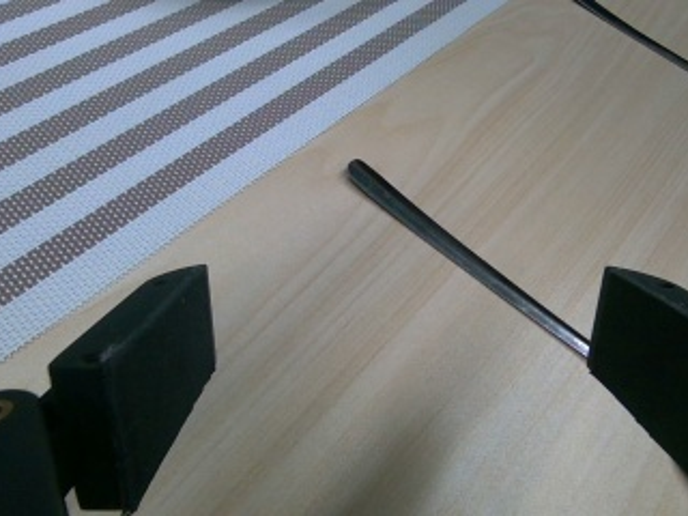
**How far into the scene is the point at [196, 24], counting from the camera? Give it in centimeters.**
21.1

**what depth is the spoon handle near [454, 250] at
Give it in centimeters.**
16.8

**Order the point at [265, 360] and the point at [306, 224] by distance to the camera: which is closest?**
point at [265, 360]

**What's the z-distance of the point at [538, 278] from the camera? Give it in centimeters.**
16.7

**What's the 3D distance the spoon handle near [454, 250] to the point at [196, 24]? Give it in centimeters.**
15.3

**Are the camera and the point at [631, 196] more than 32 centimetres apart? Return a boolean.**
False

